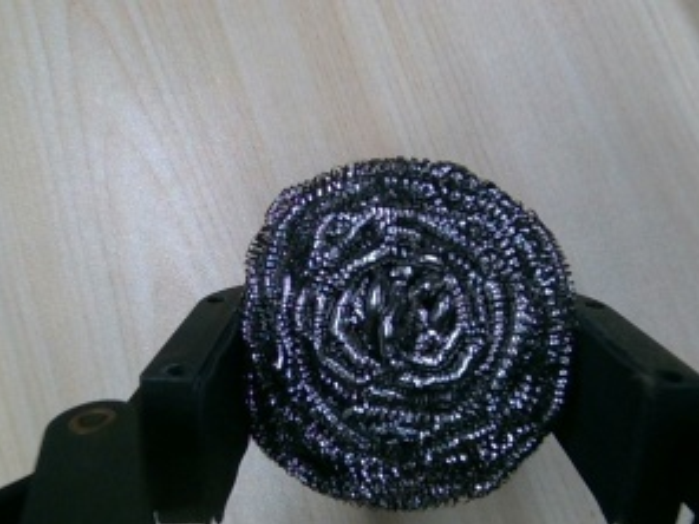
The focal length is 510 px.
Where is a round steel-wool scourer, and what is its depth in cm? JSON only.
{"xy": [407, 308], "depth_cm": 7.1}
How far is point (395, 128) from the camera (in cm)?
13.2
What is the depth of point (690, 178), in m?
0.125
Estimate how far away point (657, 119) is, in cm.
12.6
